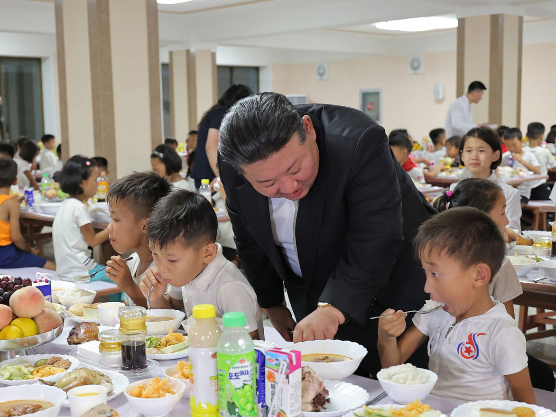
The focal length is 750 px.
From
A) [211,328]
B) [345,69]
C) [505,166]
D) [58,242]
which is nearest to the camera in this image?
[211,328]

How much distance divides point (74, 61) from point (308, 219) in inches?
190

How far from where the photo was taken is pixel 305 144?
5.93 ft

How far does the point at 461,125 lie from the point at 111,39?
4714mm

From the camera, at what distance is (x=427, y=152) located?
9.91 metres

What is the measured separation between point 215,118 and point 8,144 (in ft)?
14.2

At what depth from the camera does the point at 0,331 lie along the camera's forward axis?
1838 mm

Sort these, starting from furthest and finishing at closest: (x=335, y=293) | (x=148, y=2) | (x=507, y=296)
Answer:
(x=148, y=2) > (x=507, y=296) > (x=335, y=293)

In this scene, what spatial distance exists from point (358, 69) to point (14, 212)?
14255 millimetres

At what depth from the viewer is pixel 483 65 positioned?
9903 millimetres

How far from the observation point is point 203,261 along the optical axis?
2.22 metres

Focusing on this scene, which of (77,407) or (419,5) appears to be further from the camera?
(419,5)

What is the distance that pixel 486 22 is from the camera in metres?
9.78

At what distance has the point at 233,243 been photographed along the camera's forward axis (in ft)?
13.7

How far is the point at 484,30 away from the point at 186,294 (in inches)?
334

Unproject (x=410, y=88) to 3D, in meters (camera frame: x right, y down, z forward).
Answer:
(2.99, -2.70, 17.21)

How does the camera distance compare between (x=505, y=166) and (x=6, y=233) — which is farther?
(x=505, y=166)

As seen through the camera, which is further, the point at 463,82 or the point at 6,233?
the point at 463,82

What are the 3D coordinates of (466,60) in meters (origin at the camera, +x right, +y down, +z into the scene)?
(2.47, -1.94, 10.04)

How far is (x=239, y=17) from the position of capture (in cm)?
1261

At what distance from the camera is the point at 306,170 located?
1.82 metres

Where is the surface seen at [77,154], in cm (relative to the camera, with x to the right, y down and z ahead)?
(-151, -40, 559)

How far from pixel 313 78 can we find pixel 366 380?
684 inches
